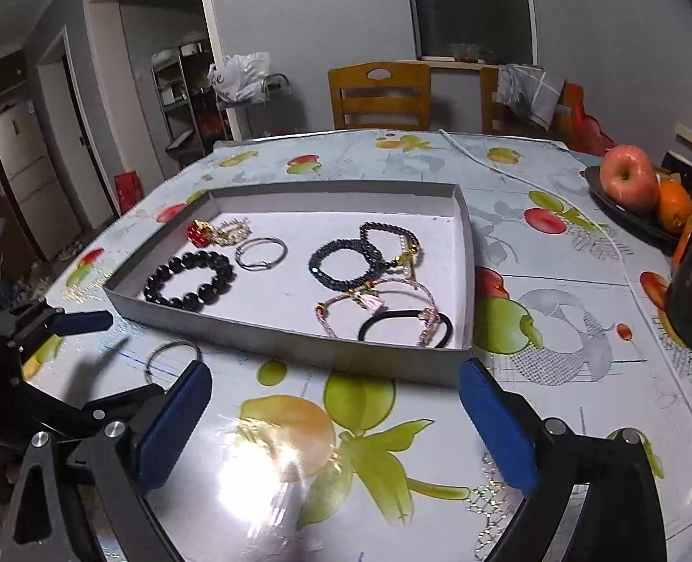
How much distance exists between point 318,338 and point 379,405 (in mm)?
51

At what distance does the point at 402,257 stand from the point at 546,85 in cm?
110.7

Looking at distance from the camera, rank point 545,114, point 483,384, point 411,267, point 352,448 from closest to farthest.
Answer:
point 483,384 → point 352,448 → point 411,267 → point 545,114

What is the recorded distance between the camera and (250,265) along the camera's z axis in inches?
10.55

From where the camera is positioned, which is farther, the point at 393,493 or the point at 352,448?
the point at 352,448

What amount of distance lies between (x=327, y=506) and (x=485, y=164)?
45.6cm

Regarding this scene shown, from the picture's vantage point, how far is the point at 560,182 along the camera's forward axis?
1.162ft

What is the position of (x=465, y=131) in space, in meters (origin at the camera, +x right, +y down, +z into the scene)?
(0.515, -0.632, 1.135)

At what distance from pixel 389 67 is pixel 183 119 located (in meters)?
2.006

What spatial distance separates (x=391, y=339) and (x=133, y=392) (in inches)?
6.36

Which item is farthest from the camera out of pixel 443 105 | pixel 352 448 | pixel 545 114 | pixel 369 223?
pixel 443 105

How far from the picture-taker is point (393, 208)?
303 mm

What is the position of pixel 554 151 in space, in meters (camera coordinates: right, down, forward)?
(0.404, -0.246, 0.453)

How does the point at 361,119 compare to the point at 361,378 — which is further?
the point at 361,119

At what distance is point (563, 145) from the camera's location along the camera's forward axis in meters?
0.462

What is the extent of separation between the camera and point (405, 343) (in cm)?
18.6

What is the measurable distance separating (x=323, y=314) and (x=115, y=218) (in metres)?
3.406

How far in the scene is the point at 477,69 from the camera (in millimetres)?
927

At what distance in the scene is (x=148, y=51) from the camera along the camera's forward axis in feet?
5.175

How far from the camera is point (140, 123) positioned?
1.786 metres

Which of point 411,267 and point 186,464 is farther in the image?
point 411,267

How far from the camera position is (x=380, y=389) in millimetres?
167

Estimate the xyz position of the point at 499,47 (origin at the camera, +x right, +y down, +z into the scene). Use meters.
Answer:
(0.672, -0.989, 0.905)
